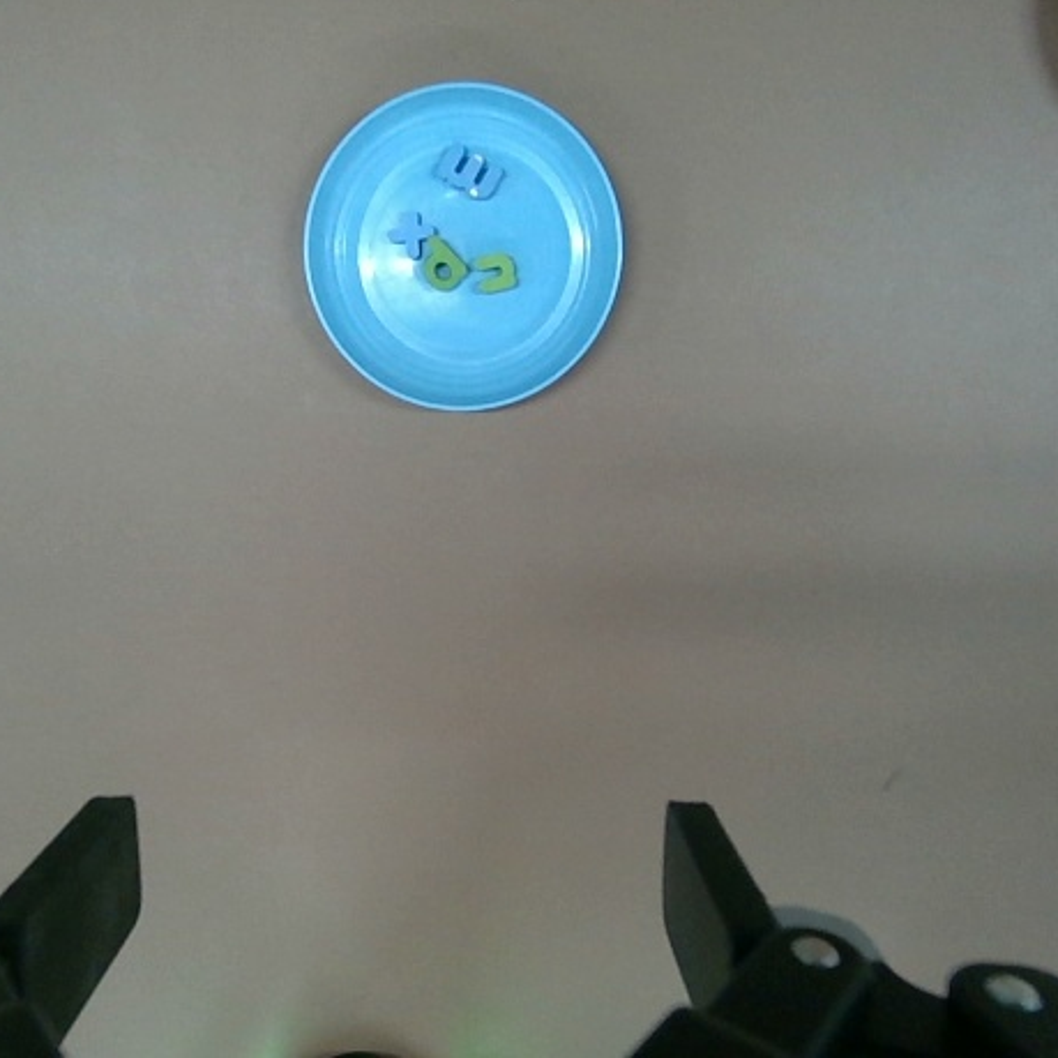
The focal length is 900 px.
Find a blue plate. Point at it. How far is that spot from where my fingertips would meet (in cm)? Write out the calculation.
Where the fingertips would meet: at (400, 852), depth ≈ 16.4 cm
Blue plate: at (462, 217), depth ≈ 57.4 cm
Ahead = object depth - fingertip depth = 57.4 - 16.4 = 41.0 cm
Right of the fingertips ≈ 1.4 cm
Down from the fingertips ≈ -25.3 cm
Distance = √(ahead² + right² + down²) = √(41.0² + 1.4² + (-25.3)²) = 48.2 cm
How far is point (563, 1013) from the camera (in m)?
0.69
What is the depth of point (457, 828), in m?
0.66
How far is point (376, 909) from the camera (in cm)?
67.2
